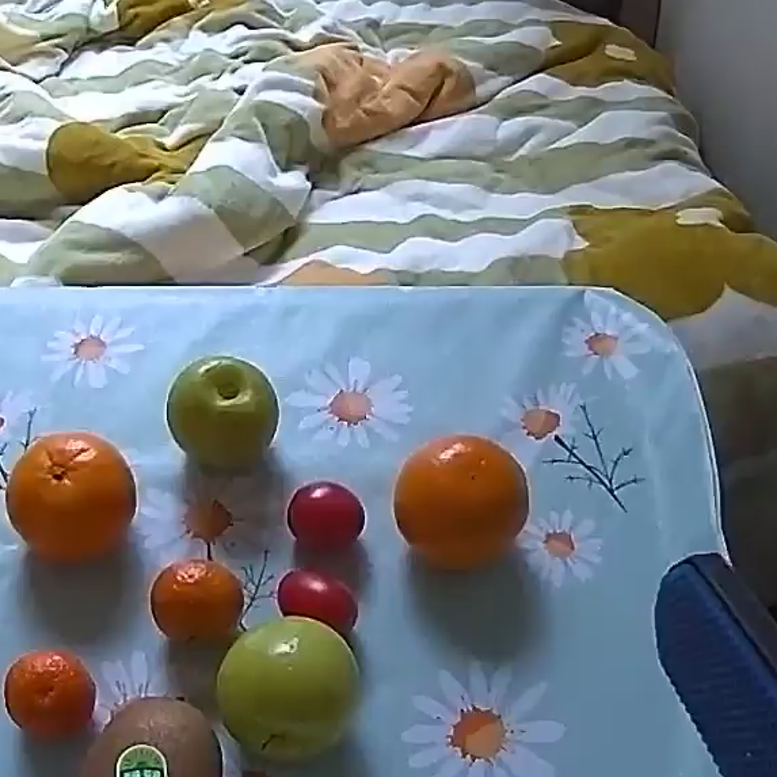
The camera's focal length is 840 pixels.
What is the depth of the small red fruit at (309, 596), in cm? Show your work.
Physical span ≈ 3.3 cm
Endpoints: (279, 586), (357, 612)
Span in pixels = √((357 - 279)² + (612 - 586)²) = 82 px
Depth = focal length × physical span / span in pixels = 840 × 3.3 / 82 = 33.8 cm
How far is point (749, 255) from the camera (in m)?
0.624
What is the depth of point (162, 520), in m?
0.375
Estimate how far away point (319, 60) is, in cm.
97.9
